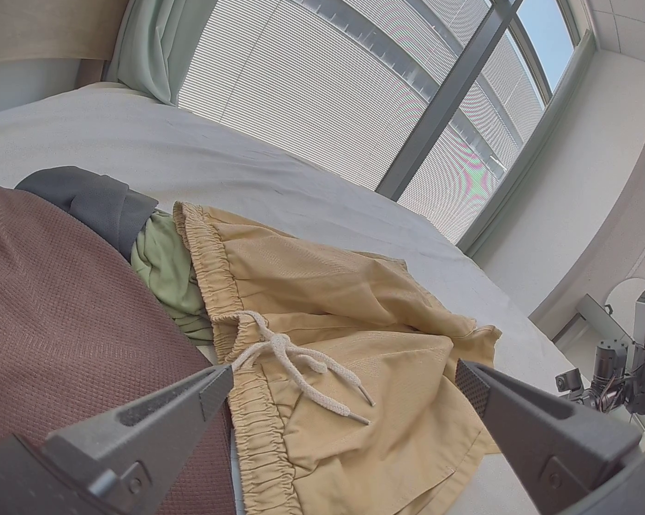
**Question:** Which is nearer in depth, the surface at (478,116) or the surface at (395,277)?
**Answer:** surface at (395,277)

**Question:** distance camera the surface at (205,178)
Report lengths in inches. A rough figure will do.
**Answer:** 15

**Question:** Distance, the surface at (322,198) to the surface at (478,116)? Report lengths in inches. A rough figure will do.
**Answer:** 56

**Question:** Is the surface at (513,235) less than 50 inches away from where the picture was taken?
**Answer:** No.

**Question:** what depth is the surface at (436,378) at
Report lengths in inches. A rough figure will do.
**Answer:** 9

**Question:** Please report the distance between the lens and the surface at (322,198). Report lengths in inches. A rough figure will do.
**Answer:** 27

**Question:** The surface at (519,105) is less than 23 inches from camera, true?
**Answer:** No.

